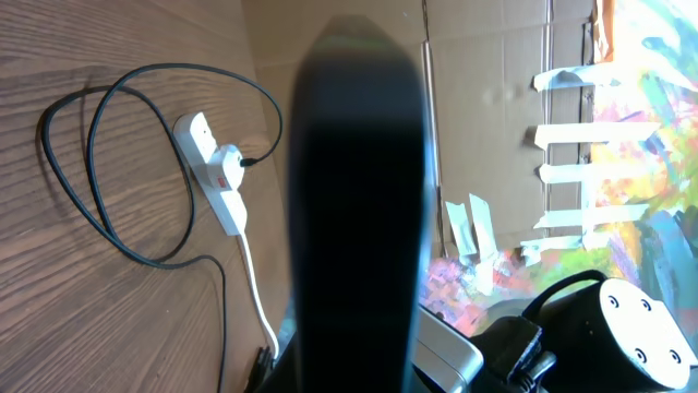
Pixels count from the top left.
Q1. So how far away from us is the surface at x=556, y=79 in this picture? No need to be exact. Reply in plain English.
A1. The camera is 91 cm from the surface at x=556, y=79.

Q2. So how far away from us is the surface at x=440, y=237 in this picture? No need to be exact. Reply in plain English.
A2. The camera is 106 cm from the surface at x=440, y=237.

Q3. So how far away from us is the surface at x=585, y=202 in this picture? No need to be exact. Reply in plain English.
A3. The camera is 102 cm from the surface at x=585, y=202.

